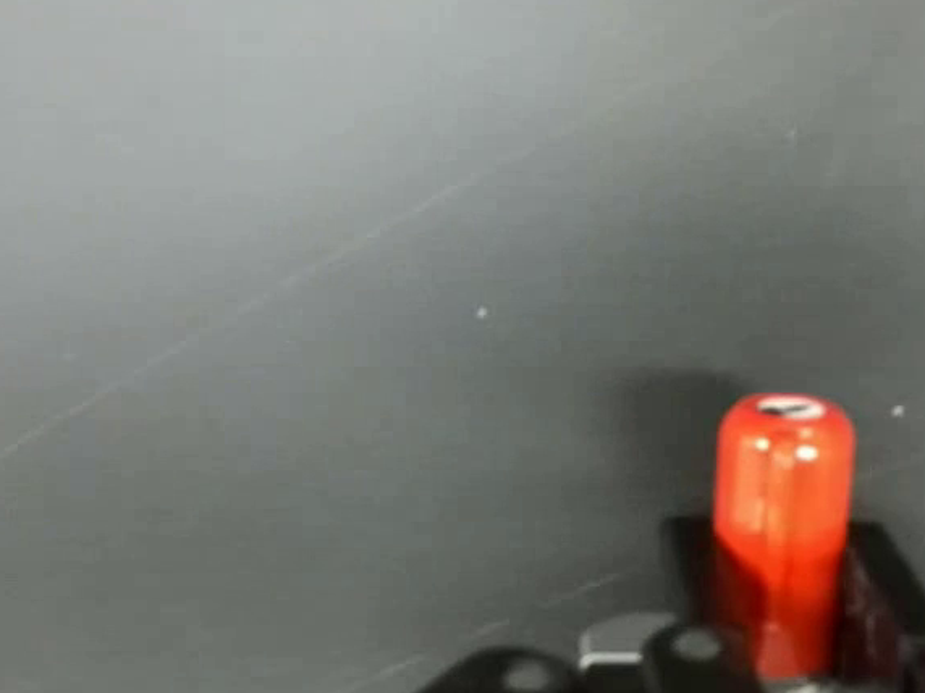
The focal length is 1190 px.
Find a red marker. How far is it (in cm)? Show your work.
Pixel: (783, 496)
Edges: (714, 533), (846, 542)
Span in the image = sqrt((846 - 714)^2 + (542 - 533)^2) = 132 px
Physical span ≈ 1.7 cm
Depth = focal length * physical span / span in the image = 1190 * 1.7 / 132 = 15.3 cm
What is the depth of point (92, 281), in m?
0.178
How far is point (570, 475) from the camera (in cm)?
18.3
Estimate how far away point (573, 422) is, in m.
0.180
